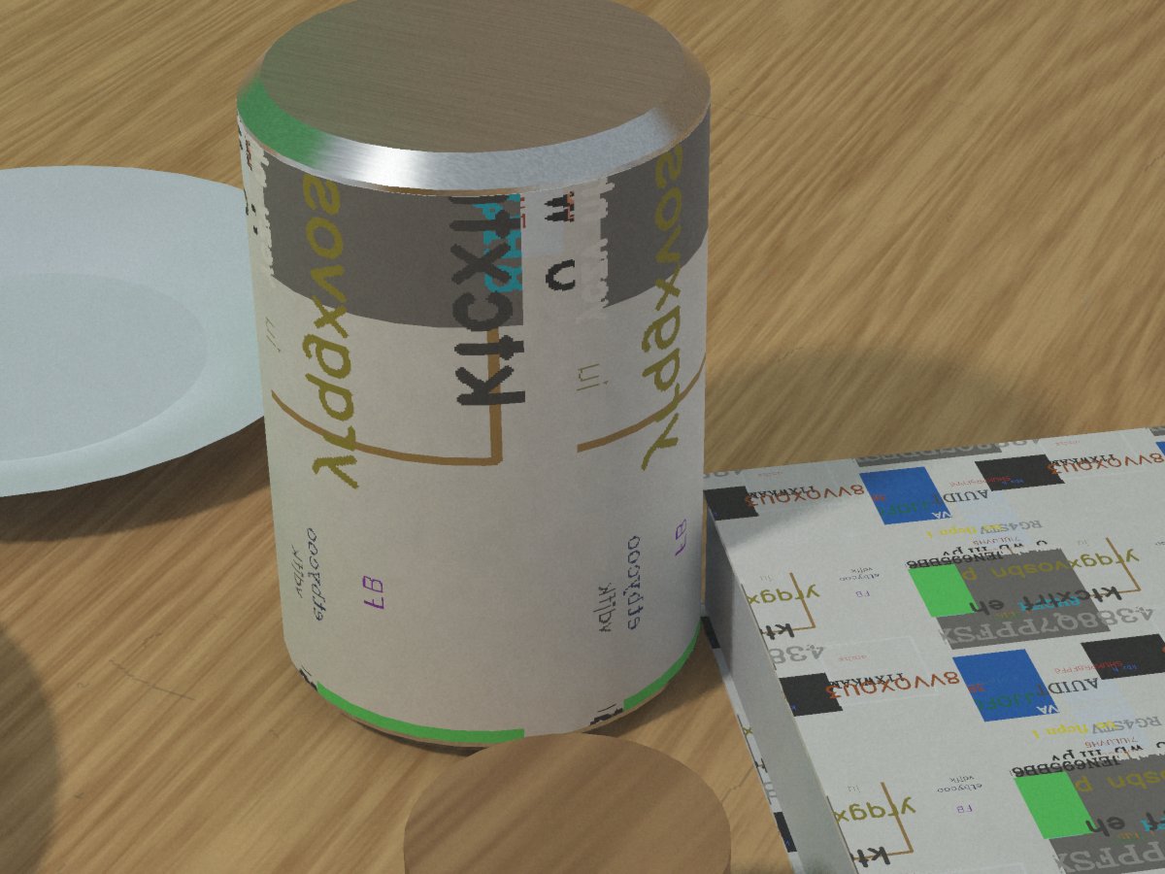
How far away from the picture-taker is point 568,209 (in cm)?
36.2

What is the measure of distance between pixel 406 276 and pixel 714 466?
0.14 metres

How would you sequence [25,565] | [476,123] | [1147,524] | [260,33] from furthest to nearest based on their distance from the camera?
[260,33]
[25,565]
[1147,524]
[476,123]

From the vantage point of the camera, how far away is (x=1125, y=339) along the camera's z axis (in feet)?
1.75

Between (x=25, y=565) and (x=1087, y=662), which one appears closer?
(x=1087, y=662)

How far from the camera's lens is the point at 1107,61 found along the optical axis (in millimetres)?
660

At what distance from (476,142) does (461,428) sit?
0.148 ft

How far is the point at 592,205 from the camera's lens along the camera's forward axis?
1.193 ft

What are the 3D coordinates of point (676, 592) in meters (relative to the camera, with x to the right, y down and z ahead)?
(0.016, 0.026, 0.416)

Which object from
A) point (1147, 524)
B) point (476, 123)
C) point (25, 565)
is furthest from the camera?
point (25, 565)

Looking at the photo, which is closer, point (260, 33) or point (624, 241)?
point (624, 241)

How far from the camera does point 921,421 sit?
19.87 inches

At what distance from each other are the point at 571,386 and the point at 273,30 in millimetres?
333

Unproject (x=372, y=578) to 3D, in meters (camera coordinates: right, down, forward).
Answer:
(-0.034, 0.023, 0.398)

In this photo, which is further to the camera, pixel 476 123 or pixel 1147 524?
pixel 1147 524

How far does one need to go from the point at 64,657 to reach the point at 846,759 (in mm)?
149

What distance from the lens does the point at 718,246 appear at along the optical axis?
571mm

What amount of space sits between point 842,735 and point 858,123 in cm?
28.4

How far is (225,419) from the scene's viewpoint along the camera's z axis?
48.0 cm

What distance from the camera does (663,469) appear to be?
39.9cm

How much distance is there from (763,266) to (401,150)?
0.702 feet

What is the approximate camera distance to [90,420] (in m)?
0.50

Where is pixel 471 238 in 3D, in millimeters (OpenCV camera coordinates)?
(-16, -29, 361)
